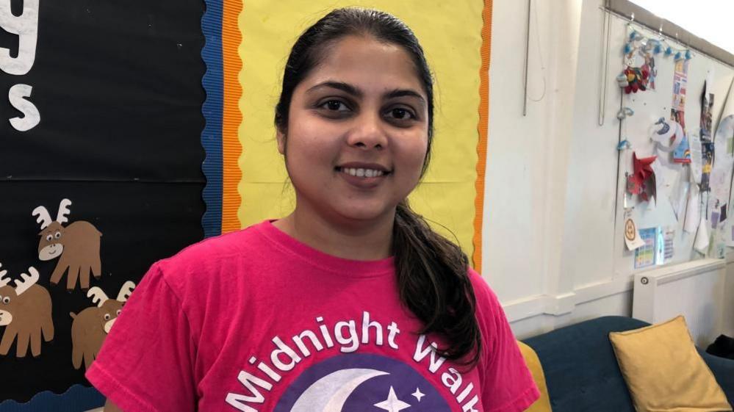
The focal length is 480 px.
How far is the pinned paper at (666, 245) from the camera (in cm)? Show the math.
Endpoints: (666, 227), (664, 264)
Physical span ≈ 21.8 cm
Span in the image = √((666 − 664)² + (264 − 227)²) = 37 px
Depth = focal length × physical span ÷ span in the image = 480 × 21.8 ÷ 37 = 282.8 cm
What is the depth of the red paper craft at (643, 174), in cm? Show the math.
Endpoints: (641, 157), (640, 201)
Physical span ≈ 22.7 cm
Span in the image = √((641 − 640)² + (201 − 157)²) = 44 px
Depth = focal length × physical span ÷ span in the image = 480 × 22.7 ÷ 44 = 247.6 cm
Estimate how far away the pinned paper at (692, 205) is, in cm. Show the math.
Endpoints: (696, 184), (689, 233)
Physical span ≈ 30.3 cm
Span in the image = √((696 − 689)² + (233 − 184)²) = 49 px
Depth = focal length × physical span ÷ span in the image = 480 × 30.3 ÷ 49 = 296.8 cm
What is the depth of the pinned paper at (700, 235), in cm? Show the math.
Endpoints: (705, 218), (698, 252)
Physical span ≈ 22.2 cm
Span in the image = √((705 − 698)² + (252 − 218)²) = 35 px
Depth = focal length × physical span ÷ span in the image = 480 × 22.2 ÷ 35 = 304.5 cm
